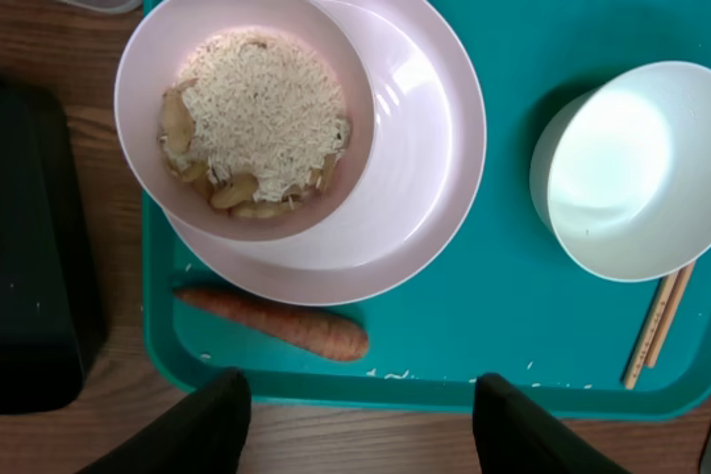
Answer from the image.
Input: Suppose the bowl at (182, 24) gets nudged to the right in the picture; would it end up more centred?
Output: yes
Input: If the robot shifts sideways to the camera's right, does it go away from or toward the bowl at (182, 24)?
Output: away from
